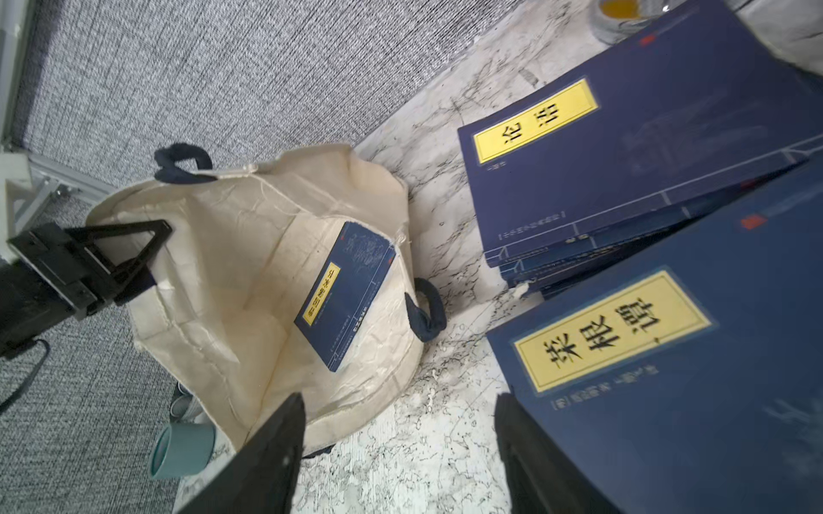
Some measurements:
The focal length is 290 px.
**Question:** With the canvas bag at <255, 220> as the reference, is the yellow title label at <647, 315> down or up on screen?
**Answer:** down

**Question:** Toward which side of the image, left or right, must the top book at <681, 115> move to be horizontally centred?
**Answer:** left

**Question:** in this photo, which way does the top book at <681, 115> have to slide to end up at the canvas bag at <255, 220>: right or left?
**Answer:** left

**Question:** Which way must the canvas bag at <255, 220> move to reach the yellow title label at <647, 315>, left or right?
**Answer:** right

